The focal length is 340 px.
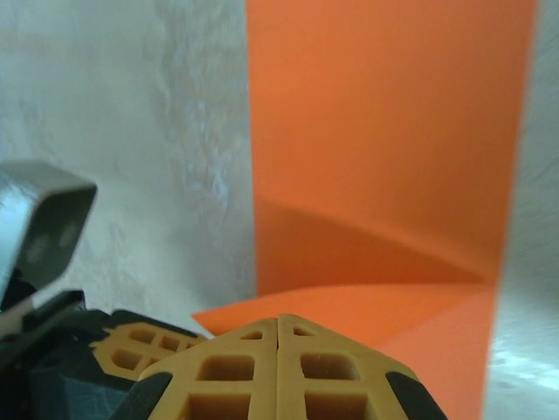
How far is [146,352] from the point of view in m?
0.13

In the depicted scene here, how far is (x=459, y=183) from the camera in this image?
0.10 m

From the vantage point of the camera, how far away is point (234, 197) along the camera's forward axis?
0.17 metres

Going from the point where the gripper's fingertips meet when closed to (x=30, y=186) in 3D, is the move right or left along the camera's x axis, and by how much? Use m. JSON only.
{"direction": "left", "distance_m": 0.077}

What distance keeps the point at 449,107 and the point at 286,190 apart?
70 mm

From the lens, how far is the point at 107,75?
0.790ft

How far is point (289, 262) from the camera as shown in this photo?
0.15 m

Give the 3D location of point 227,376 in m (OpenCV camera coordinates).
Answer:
(-0.011, 0.036, 0.074)

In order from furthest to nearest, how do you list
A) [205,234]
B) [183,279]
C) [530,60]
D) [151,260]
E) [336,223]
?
[151,260], [183,279], [205,234], [336,223], [530,60]

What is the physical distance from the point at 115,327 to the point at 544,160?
15.9 centimetres

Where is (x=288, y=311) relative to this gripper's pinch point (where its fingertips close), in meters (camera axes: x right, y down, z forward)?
(0.004, 0.013, 0.064)

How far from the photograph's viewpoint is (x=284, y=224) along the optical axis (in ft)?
0.50

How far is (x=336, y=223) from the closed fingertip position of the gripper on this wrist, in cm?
5.2

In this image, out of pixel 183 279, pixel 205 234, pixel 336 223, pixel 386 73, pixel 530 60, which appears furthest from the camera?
pixel 183 279

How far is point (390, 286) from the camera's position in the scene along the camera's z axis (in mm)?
121

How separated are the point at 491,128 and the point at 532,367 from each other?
68 mm

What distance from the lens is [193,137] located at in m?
0.18

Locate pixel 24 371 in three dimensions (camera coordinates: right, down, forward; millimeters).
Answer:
(-84, 54, 113)

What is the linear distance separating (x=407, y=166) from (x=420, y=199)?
0.01 m

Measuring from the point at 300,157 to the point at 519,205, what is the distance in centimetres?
7.5

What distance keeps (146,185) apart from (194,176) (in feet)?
0.19

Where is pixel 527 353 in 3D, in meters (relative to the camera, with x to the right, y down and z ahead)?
(0.070, 0.041, 0.096)

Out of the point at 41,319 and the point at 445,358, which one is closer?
the point at 445,358

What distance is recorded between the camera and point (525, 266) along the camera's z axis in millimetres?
93

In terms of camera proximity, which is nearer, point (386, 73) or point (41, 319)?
point (386, 73)

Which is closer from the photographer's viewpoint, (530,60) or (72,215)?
(530,60)

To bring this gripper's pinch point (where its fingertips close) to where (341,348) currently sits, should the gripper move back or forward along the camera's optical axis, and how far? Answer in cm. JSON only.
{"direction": "back", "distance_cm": 2.1}
